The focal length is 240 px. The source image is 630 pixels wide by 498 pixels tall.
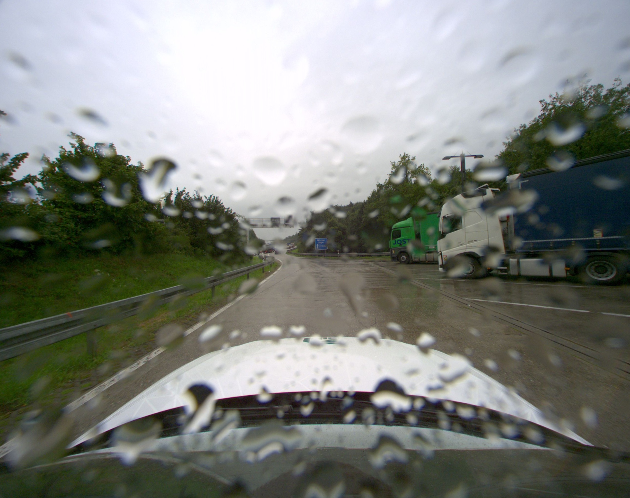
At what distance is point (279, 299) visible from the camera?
706cm

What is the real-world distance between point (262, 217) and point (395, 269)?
32.0 m

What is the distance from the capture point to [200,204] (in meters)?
17.6

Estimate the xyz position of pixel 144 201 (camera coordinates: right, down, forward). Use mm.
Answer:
(-7700, -2002, 10353)

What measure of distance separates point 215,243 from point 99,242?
969 centimetres

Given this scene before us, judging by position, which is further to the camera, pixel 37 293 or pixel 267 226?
pixel 267 226

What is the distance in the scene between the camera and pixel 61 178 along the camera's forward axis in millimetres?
8251

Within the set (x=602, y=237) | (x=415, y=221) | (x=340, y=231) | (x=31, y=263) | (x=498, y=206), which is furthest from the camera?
(x=340, y=231)

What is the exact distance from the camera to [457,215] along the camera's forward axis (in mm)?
10548

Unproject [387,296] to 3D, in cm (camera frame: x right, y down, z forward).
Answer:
(209, 148, 720)

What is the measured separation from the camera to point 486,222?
9719 mm

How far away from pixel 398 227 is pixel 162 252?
17028mm

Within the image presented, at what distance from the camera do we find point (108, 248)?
9.17 m

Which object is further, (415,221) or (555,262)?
(415,221)

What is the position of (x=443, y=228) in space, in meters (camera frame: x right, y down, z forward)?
(5.65, -0.85, 10.75)

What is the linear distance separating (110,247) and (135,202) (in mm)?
1980

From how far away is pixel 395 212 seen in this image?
75.3 ft

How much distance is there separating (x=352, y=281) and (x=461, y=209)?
5780mm

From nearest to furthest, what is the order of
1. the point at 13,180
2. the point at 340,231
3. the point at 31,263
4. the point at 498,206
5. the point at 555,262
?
the point at 13,180 < the point at 31,263 < the point at 555,262 < the point at 498,206 < the point at 340,231

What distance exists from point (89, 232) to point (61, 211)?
0.94 metres

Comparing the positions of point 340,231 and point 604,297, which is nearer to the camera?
point 604,297

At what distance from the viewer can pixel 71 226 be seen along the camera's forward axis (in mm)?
7838

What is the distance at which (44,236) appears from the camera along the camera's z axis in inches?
254
